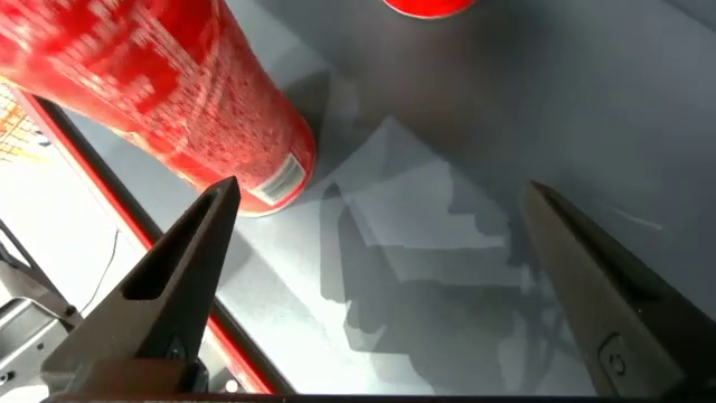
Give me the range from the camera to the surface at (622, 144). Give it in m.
Close to 0.209 m.

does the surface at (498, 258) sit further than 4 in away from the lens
yes

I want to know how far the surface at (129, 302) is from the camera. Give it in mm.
I'd say 73 mm.

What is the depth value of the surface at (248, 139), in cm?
I'd estimate 14.2 cm.

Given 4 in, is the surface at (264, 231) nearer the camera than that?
no

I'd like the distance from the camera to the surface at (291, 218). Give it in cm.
Somewhere near 21.5 cm.

